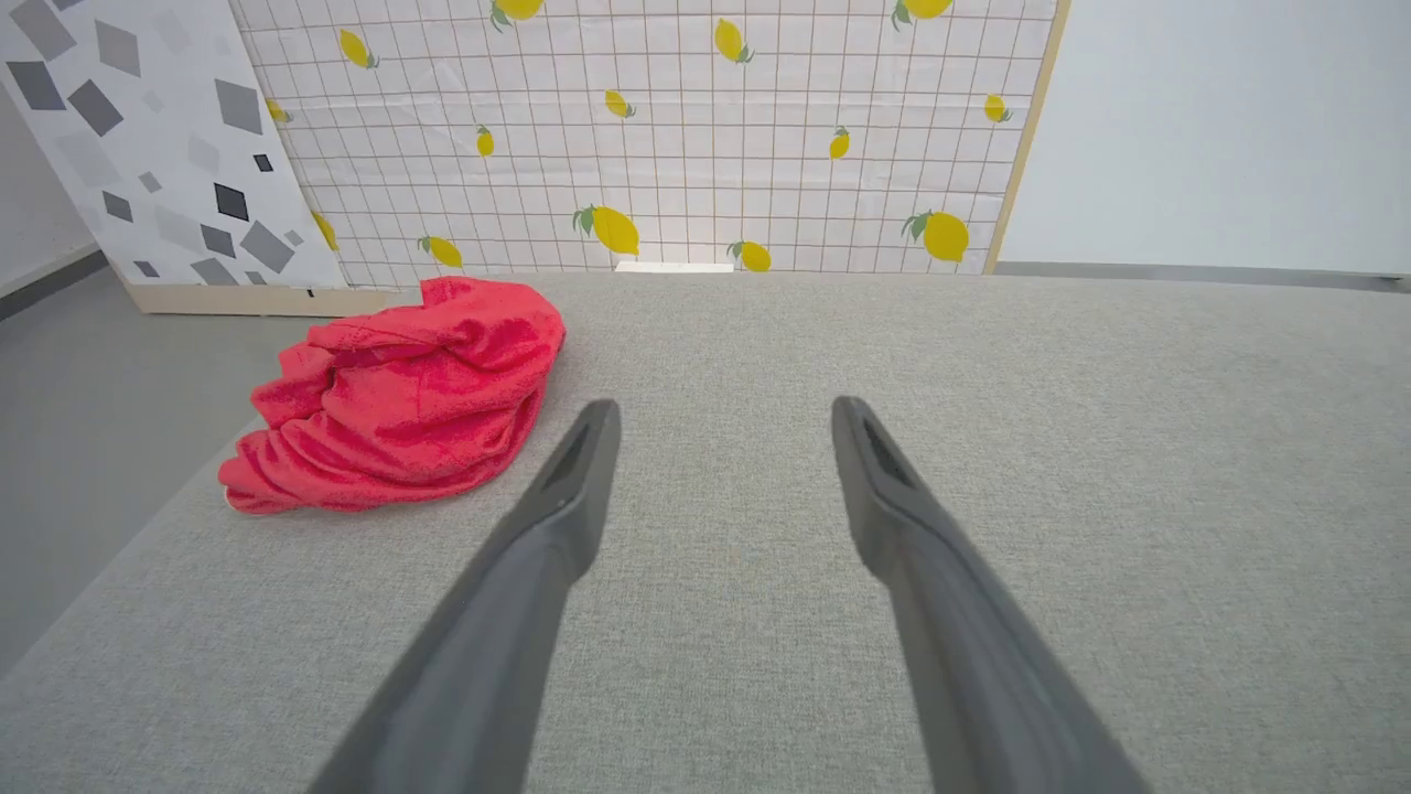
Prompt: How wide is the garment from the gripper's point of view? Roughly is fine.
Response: 11 cm

